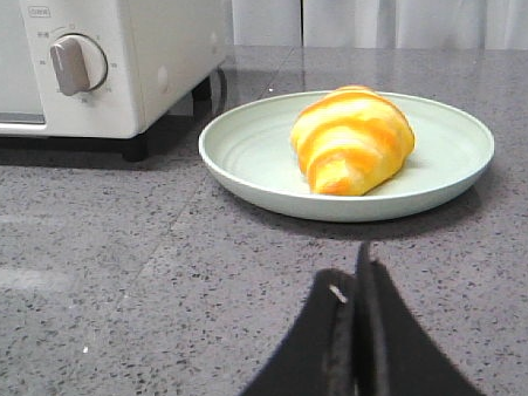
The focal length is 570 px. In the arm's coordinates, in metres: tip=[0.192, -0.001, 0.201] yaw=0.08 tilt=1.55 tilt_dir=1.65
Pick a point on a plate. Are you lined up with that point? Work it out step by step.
Plate: at (451, 162)
Spot straight below the gripper: below the picture
Gap right in the picture: about 0.069 m
Gap up in the picture: about 0.271 m
Picture right, in the arm's axes = (cos(yaw), sin(yaw)) = (cos(0.08), sin(0.08)) = (0.997, 0.080)
Picture up, in the arm's axes = (-sin(yaw), cos(yaw)) = (-0.080, 0.997)
Move = gap right * picture right + gap up * picture up = 0.069 * (0.997, 0.080) + 0.271 * (-0.080, 0.997) = (0.047, 0.276) m
Goal = tip + move = (0.192, -0.001) + (0.047, 0.276) = (0.239, 0.275) m
Distance to move = sqrt(0.047^2 + 0.276^2) = 0.280 m
Lined up (within 0.02 m)? 0.280 >= 0.02, so no
